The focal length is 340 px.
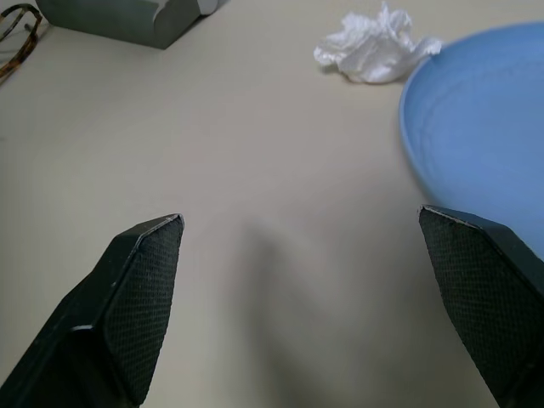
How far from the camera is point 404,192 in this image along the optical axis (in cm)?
16.0

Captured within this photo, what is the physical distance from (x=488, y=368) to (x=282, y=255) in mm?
89

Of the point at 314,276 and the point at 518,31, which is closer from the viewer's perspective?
the point at 314,276

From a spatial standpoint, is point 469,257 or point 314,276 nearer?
point 469,257

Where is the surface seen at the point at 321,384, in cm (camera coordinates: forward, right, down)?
(11.5, 1.8, 6.3)

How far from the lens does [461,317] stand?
78 mm

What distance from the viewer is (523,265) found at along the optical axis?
62 mm

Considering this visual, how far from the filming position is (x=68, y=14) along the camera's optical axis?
0.304 meters

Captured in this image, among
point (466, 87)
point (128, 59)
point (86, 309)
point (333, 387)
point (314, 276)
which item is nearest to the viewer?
point (86, 309)

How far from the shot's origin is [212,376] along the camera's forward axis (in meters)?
0.118

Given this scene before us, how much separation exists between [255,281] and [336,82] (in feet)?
0.482

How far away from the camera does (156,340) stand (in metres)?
0.075

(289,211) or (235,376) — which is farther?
(289,211)

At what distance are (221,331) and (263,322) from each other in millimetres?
17

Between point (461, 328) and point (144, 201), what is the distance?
150 millimetres

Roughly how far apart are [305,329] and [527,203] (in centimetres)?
11.1

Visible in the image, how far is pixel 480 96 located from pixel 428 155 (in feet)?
0.185

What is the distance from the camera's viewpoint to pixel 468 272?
0.249 feet

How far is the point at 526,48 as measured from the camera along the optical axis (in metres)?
0.199

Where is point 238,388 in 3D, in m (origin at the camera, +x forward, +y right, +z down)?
(0.117, -0.011, 0.066)

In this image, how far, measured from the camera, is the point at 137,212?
0.171 metres

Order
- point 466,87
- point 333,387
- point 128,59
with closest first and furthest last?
point 333,387 < point 466,87 < point 128,59

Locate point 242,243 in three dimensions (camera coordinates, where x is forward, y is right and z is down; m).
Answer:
(0.154, -0.012, 0.019)
